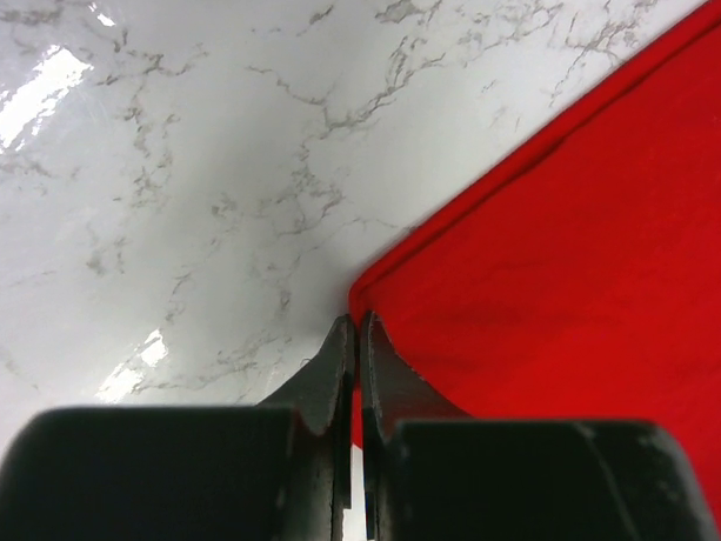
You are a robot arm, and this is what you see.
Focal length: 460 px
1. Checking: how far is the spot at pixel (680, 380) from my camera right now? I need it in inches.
9.3 inches.
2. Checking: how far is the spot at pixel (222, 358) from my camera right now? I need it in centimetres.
14.1 centimetres.
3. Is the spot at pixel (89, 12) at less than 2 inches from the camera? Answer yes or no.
No.
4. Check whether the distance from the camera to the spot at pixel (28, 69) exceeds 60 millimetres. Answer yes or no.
Yes.
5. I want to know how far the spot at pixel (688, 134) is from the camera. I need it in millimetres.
171 millimetres.
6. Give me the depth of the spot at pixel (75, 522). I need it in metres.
0.029 metres.
